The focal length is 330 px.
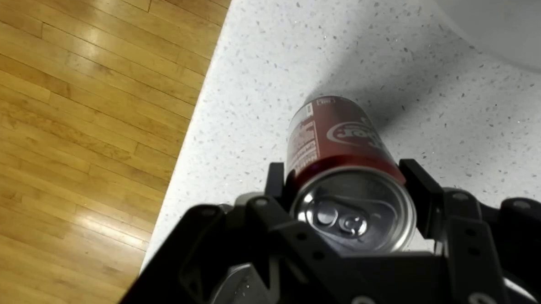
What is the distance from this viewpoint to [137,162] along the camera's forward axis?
1.293m

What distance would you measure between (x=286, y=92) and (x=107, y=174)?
4.194 feet

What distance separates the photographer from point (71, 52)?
3.711ft

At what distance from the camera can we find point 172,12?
1043 mm

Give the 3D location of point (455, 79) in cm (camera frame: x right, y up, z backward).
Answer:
(12.2, 4.7, -21.6)

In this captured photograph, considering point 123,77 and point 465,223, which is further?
point 123,77

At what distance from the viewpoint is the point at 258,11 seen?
0.215 meters

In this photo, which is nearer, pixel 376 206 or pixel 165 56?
pixel 376 206

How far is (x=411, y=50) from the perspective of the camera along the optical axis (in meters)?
0.212

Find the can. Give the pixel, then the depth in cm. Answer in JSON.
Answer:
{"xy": [337, 133], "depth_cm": 15.7}

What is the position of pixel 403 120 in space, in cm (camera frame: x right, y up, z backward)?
(9.4, 2.2, -23.2)

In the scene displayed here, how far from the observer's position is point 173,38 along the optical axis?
1.076 metres

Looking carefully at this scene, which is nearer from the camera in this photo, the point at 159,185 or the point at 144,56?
the point at 144,56

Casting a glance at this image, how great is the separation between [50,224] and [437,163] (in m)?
1.652

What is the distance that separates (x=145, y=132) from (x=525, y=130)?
119.2 centimetres

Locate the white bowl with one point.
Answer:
(523, 20)

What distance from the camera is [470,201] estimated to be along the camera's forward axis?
0.121 meters

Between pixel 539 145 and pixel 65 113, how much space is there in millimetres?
1376

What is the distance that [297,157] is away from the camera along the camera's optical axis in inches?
6.19
